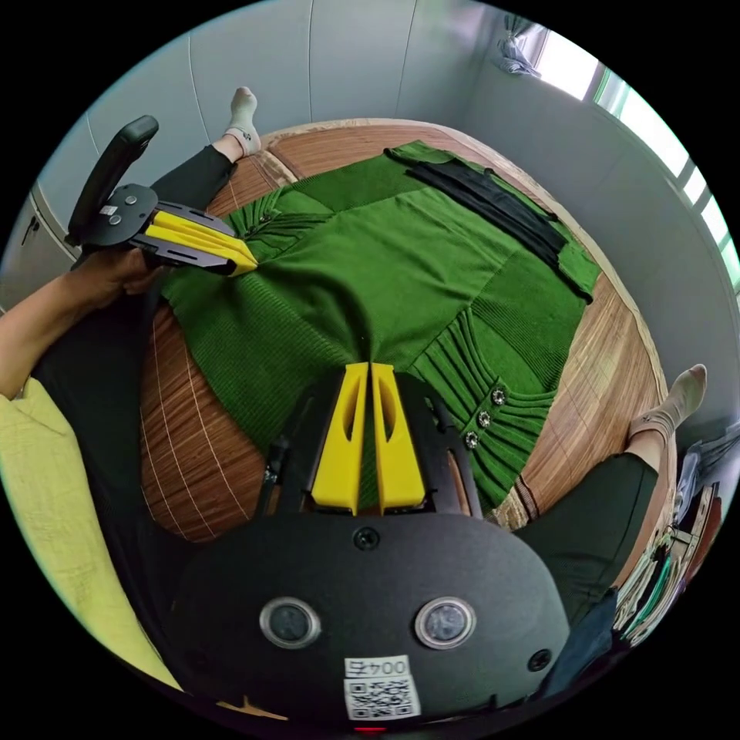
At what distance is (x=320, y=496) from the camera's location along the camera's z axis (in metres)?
0.060

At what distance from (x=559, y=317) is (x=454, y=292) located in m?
0.181

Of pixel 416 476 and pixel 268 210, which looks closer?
pixel 416 476

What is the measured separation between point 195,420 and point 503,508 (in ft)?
1.097

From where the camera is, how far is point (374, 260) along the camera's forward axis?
22.1cm

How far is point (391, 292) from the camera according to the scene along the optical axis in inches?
8.28

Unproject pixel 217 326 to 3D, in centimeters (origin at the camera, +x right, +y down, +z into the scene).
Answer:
(-16.6, -5.4, 19.5)

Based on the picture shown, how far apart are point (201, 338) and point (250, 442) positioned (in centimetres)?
13.0

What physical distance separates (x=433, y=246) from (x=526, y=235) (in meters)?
0.214

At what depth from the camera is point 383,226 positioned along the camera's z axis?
0.791ft

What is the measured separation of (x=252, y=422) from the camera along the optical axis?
6.83 inches

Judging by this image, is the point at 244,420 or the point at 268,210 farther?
the point at 268,210

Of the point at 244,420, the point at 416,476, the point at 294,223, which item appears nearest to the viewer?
the point at 416,476

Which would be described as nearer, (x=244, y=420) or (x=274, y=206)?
(x=244, y=420)

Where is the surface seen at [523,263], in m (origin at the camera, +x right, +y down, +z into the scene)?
(0.231, -0.173, 0.256)

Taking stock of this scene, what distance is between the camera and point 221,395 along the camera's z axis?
0.179 metres

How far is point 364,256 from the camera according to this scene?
0.725 feet

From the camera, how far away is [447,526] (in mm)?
46

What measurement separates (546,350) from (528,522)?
0.211 metres

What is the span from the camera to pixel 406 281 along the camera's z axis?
0.218 meters

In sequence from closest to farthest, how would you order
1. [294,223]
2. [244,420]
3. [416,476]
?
1. [416,476]
2. [244,420]
3. [294,223]

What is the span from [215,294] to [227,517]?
0.797 ft

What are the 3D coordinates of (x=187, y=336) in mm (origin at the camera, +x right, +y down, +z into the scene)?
(-213, -46, 193)
